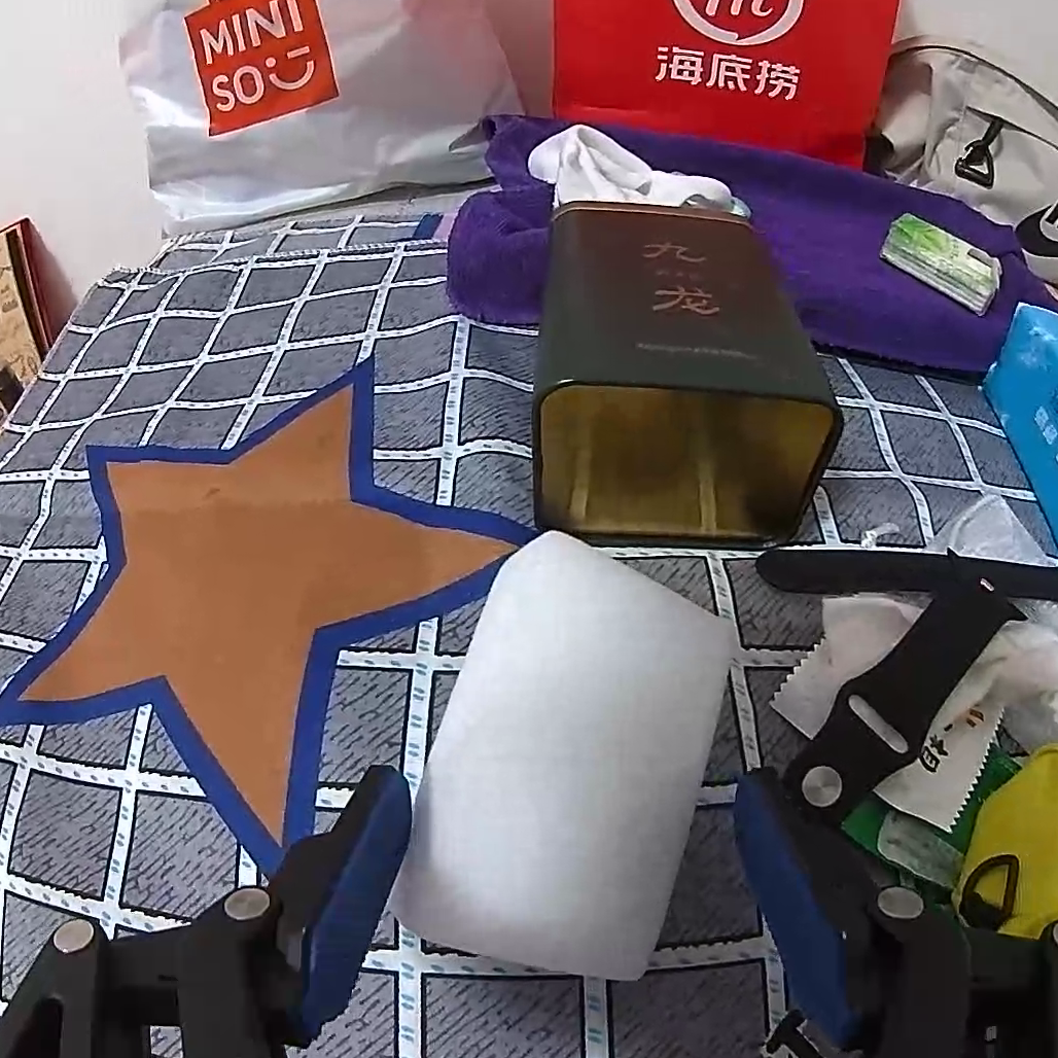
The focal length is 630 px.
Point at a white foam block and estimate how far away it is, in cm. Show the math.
Position in the image: (573, 757)
Edges: (442, 720), (697, 803)
Apparent span = √((697 - 442)² + (803 - 720)²) = 268 px
True span ≈ 4.9 cm
Distance = focal length · true span / apparent span = 630 · 4.9 / 268 = 11.5 cm
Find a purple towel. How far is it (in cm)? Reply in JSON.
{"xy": [841, 243], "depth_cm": 32.0}
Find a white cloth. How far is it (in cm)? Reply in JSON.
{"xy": [594, 161], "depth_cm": 26.7}
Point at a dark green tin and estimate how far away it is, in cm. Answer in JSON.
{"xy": [676, 387], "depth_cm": 14.2}
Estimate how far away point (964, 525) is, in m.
0.201
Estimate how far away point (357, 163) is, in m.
0.287
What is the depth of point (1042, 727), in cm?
16.3
